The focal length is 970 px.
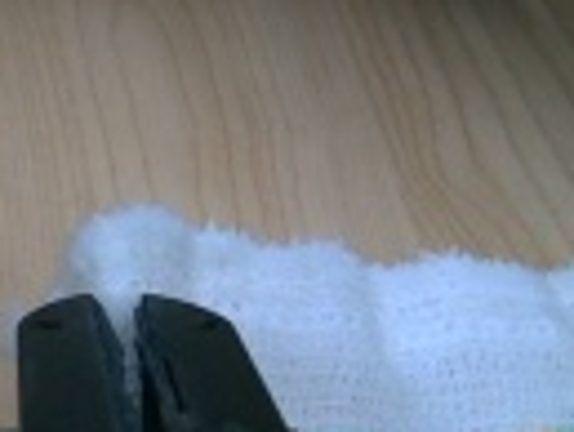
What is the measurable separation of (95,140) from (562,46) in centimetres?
11.3

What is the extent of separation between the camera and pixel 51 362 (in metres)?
0.09

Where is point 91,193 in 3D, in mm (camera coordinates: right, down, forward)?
(-34, -4, 166)

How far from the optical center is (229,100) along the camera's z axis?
191mm

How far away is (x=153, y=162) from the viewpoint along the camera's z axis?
0.575 ft

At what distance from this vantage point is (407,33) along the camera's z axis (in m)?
0.22

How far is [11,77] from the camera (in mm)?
176

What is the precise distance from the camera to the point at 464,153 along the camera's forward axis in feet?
0.67

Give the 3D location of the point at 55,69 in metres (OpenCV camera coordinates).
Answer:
(-0.043, -0.028, 0.181)

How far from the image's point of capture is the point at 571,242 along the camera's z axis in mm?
199

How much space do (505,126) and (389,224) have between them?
41 mm

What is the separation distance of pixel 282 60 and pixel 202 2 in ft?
0.07

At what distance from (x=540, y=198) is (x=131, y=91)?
81mm

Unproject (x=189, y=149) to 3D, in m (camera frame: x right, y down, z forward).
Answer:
(-0.018, -0.012, 0.180)

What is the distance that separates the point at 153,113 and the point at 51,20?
1.15 inches

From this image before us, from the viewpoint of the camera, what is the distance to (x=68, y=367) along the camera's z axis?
90mm

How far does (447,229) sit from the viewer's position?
0.624 feet
